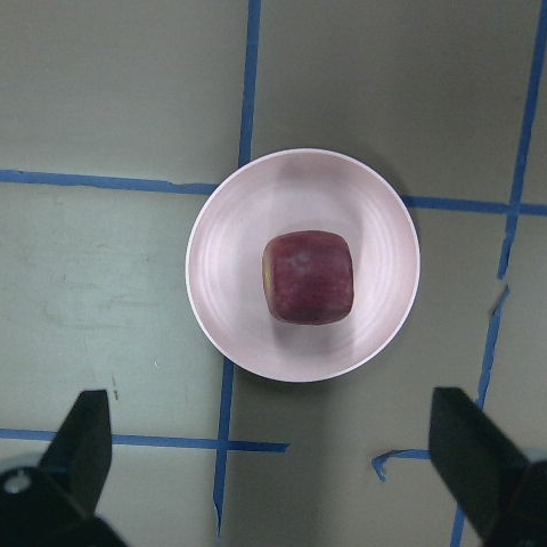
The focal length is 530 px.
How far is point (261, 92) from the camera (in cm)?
44.2
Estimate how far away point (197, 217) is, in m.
0.431
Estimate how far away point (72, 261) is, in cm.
46.6
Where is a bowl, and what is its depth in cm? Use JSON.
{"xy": [303, 188], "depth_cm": 45.1}
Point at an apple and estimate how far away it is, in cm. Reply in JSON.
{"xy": [305, 264], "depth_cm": 39.1}
